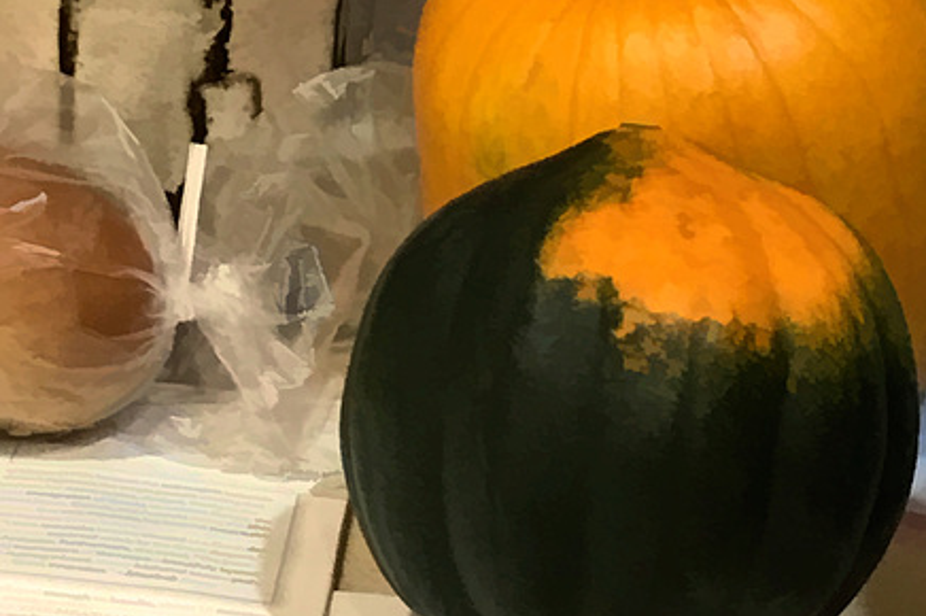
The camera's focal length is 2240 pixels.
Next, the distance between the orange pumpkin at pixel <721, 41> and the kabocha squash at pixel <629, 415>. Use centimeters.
14.1

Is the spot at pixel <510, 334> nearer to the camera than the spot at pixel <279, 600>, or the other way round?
spot at pixel <510, 334>

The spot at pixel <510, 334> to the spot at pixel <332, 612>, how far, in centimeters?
13.2

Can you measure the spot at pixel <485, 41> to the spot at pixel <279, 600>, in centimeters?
18.3

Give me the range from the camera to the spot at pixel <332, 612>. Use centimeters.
67.8

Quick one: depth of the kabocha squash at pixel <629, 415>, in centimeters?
58.2

